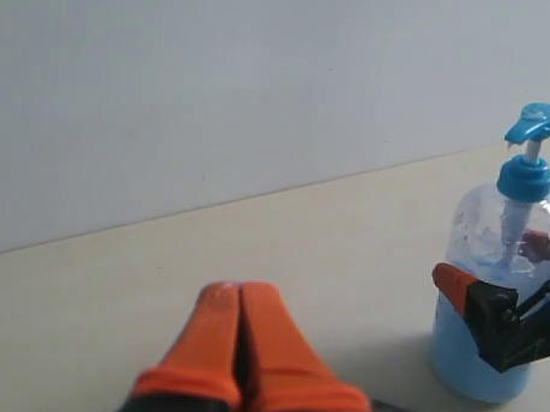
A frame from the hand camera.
* **lens-to-pixel (x=449, y=332) distance:** 0.51 meters.
* **farther from lens, pixel (x=515, y=334) or pixel (x=503, y=62):** Pixel (x=503, y=62).
* **pixel (x=12, y=382)-pixel (x=375, y=225) closer to camera:** Pixel (x=12, y=382).
* **direct distance pixel (x=375, y=225)–pixel (x=449, y=332):** 0.21 meters.
* **range to pixel (x=349, y=365):** 0.55 meters.
* **pixel (x=410, y=4) depth from viewpoint:** 0.65 meters.
* **pixel (x=349, y=365)–pixel (x=515, y=334) distance:** 0.19 meters.
